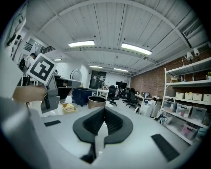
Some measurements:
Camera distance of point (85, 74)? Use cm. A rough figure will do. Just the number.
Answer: 455
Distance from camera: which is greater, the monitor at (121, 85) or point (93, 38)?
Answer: monitor at (121, 85)
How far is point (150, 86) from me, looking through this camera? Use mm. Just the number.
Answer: 2477
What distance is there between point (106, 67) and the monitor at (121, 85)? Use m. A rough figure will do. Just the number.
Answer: 2.33
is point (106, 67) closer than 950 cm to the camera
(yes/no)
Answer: yes
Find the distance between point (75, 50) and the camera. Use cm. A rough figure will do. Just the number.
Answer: 237
